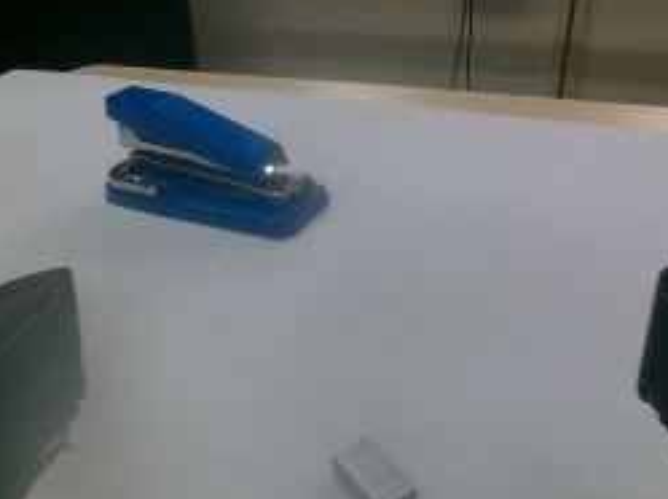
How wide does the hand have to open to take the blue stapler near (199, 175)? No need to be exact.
I'd put it at 6 cm.

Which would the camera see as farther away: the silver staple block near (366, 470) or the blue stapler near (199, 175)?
The blue stapler lies farther out.

